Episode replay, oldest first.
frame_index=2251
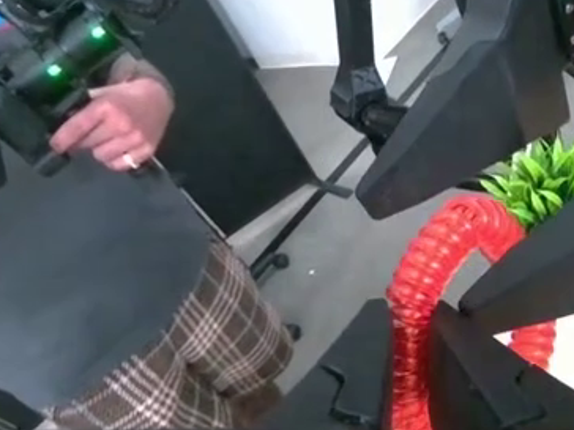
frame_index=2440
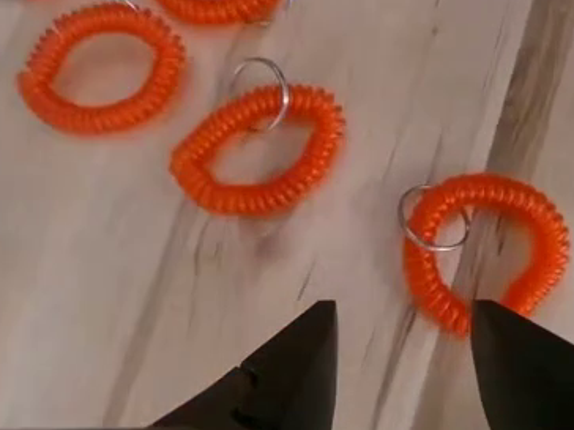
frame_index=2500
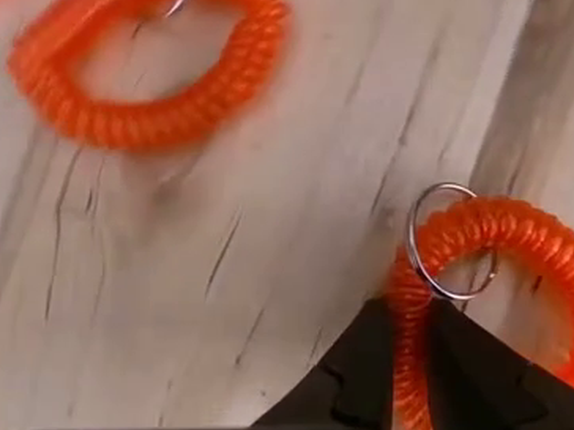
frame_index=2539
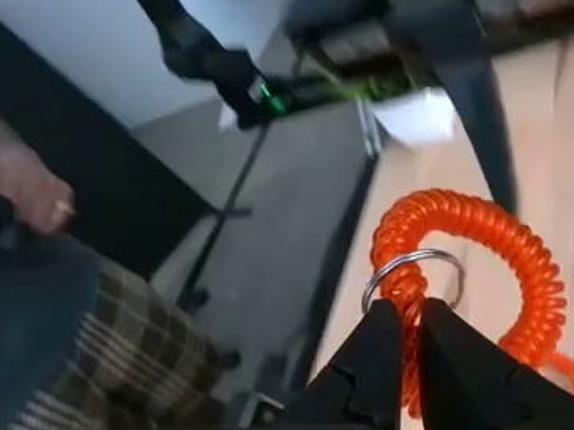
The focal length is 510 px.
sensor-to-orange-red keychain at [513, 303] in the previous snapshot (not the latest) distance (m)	0.10
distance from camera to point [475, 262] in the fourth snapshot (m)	0.40
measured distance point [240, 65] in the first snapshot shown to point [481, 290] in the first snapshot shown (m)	2.18
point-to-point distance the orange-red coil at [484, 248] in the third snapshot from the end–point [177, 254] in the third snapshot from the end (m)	0.10
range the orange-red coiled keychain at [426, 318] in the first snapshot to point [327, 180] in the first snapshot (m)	2.51
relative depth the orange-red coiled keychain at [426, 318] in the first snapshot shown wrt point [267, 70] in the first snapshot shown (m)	-4.05
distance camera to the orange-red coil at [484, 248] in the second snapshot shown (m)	0.16
